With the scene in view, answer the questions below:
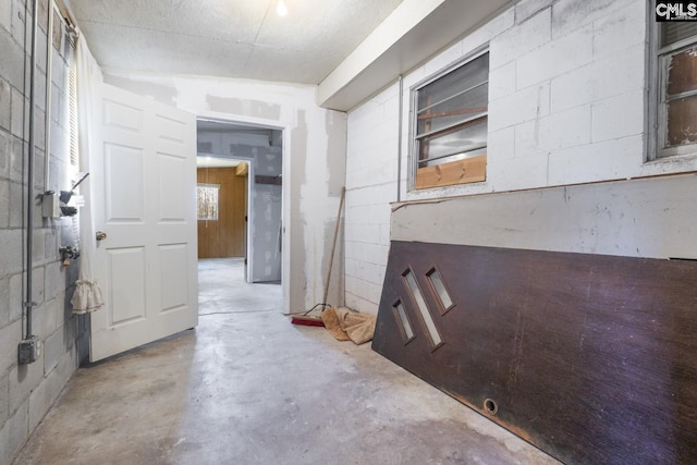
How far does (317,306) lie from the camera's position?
12.6ft

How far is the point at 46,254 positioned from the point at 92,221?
0.49 meters

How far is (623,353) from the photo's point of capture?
135cm

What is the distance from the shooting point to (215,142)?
5.69 m

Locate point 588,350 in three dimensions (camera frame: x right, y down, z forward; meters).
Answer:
(1.00, 0.49, 1.45)

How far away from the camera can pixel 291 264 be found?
3.71 meters

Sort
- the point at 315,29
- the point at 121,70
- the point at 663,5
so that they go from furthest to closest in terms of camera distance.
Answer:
the point at 121,70 → the point at 315,29 → the point at 663,5

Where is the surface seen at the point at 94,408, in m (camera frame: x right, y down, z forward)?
(-1.35, 0.93, 1.83)

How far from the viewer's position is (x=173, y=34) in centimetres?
264

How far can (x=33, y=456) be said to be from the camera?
1451 mm

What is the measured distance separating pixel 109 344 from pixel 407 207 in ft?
7.84

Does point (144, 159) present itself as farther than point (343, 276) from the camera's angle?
No

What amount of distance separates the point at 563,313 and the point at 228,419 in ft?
5.54

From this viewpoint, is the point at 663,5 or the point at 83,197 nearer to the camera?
the point at 663,5

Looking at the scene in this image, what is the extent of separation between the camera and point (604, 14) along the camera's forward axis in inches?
64.1

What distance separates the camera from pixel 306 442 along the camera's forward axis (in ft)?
5.16

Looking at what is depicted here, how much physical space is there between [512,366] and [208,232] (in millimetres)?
9137

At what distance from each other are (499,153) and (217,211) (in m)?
8.74

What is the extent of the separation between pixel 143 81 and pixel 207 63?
63 centimetres

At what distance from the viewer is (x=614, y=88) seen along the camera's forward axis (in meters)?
1.59

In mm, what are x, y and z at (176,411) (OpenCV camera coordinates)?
(-903, 940, 1826)

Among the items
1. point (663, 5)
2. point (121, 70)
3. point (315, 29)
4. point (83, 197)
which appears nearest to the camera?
point (663, 5)

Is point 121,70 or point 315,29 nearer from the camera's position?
point 315,29
